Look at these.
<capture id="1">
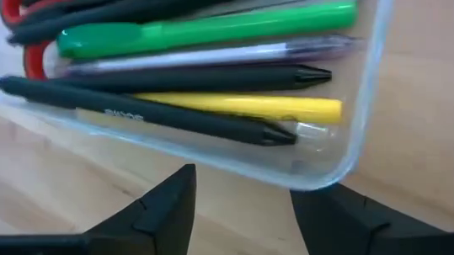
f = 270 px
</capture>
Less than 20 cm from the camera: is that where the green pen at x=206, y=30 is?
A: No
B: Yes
B
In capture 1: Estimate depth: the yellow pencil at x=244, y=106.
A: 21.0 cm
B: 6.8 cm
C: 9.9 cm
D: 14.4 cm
C
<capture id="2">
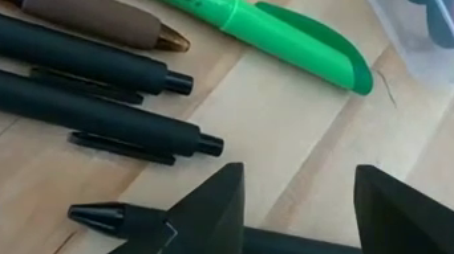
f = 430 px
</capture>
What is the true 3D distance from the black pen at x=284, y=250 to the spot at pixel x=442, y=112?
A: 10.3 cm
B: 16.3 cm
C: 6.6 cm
A
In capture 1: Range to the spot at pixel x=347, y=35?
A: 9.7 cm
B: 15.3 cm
A
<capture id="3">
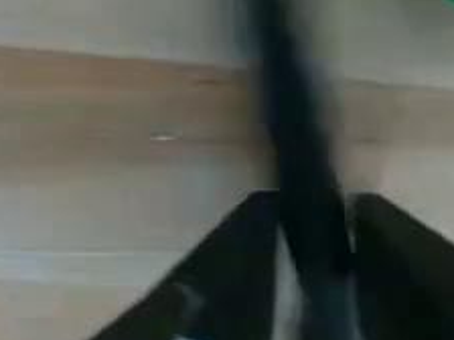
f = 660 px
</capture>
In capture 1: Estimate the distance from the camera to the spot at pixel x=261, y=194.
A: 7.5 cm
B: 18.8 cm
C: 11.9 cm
C
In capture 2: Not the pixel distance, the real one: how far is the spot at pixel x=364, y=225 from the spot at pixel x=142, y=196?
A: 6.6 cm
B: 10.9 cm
A
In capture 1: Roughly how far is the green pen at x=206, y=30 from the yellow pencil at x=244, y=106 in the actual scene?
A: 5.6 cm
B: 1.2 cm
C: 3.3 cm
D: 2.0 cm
C
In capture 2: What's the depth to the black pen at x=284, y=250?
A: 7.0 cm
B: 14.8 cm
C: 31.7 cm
B
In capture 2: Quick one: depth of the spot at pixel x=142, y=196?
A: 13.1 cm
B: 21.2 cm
A
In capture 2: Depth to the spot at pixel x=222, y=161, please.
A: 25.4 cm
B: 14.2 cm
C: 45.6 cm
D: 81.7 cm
B
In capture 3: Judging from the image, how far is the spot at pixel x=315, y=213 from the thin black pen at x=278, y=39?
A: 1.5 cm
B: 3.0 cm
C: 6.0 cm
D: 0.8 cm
B
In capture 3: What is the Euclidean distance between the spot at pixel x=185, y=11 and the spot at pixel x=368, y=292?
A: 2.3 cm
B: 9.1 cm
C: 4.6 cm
C
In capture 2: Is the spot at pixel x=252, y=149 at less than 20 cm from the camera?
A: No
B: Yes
B
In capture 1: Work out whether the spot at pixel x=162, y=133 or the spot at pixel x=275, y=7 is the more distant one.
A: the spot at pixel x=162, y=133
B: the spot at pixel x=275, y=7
A
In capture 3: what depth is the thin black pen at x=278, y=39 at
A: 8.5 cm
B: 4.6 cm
A
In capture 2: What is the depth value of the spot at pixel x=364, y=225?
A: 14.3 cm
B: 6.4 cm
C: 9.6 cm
C
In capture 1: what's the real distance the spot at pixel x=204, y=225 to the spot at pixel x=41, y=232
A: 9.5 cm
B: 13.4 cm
B
